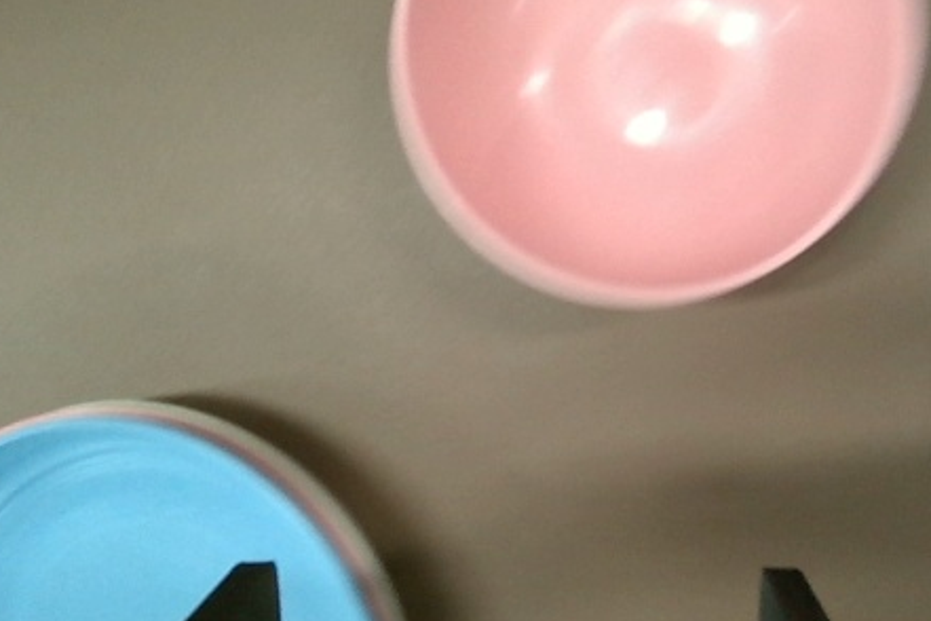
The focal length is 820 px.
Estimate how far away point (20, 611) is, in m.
0.30
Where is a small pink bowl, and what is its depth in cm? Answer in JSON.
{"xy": [663, 11], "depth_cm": 25.0}
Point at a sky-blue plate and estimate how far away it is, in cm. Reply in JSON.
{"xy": [66, 541], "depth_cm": 29.4}
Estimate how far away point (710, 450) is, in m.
0.27
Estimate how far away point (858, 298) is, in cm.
25.9
